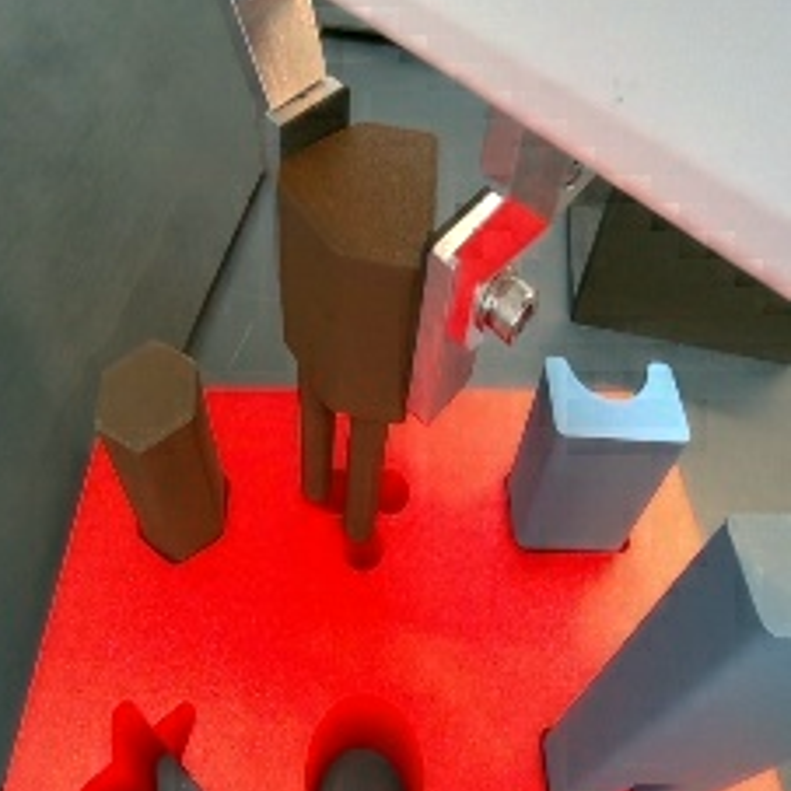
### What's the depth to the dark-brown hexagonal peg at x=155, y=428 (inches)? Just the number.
6.3

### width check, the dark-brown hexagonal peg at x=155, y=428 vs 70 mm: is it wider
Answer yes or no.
No.

